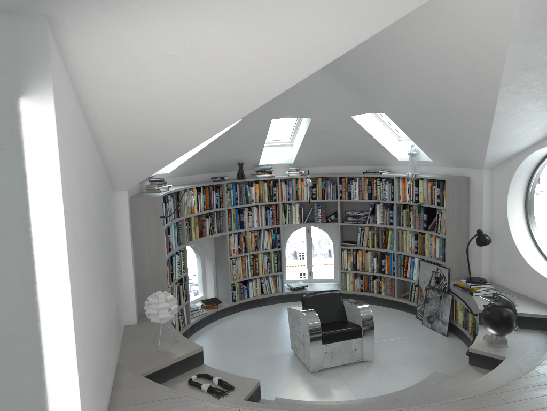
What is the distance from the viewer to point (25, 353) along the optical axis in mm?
2485

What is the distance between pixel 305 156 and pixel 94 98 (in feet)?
15.4

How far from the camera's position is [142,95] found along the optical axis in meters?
3.22

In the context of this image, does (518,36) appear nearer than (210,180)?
Yes

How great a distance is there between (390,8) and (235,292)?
547 cm

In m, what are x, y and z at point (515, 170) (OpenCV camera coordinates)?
(2.88, -0.24, 5.64)

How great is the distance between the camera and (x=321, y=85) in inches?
235

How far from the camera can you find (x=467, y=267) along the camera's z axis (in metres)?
6.41

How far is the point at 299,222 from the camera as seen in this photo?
7695 mm

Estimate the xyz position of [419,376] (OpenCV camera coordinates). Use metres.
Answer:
(1.60, 2.03, 5.20)

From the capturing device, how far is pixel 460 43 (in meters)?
3.51

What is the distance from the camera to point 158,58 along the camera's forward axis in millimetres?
2837

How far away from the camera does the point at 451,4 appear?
311cm

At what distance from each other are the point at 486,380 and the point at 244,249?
4.10 meters

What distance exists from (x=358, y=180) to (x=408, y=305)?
203 cm

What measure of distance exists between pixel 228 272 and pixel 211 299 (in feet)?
1.57

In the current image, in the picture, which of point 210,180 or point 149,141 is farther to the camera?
point 210,180

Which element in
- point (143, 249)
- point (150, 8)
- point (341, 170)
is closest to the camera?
point (150, 8)

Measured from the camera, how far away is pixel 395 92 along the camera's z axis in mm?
5149

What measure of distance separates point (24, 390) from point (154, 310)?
1.97m

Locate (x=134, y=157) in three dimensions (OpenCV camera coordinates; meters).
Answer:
(-1.24, -0.30, 4.22)

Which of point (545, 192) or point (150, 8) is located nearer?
point (150, 8)

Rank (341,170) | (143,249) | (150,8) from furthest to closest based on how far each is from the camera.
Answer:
1. (341,170)
2. (143,249)
3. (150,8)
